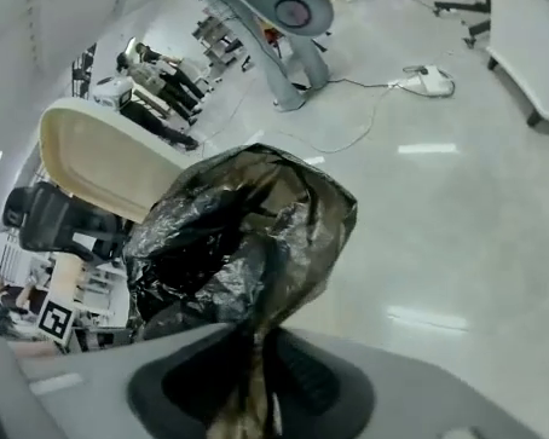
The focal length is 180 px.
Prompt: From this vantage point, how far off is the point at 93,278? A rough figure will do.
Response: 70 inches

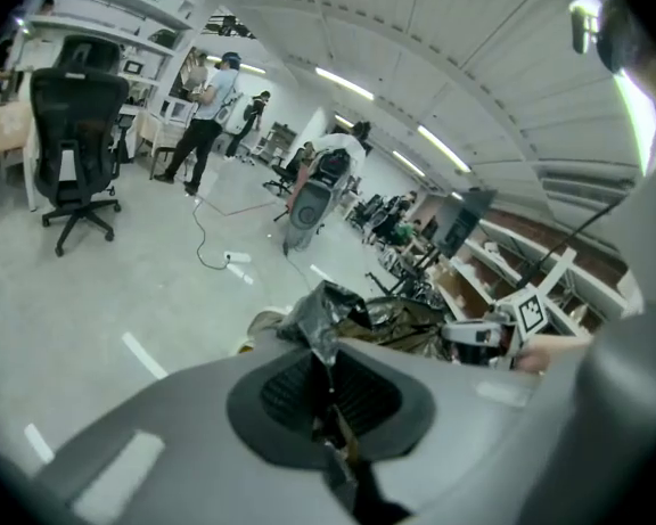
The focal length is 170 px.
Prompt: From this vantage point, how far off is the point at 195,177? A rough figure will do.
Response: 60 inches

